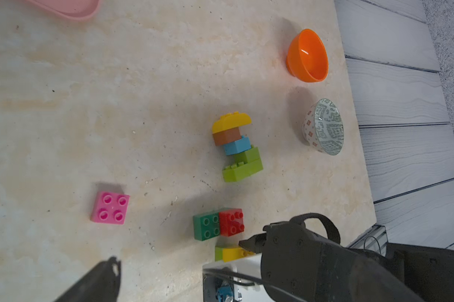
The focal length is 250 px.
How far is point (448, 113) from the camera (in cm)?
63.8
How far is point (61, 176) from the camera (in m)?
0.270
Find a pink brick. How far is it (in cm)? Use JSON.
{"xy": [110, 207], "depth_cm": 28.0}
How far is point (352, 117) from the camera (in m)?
0.727
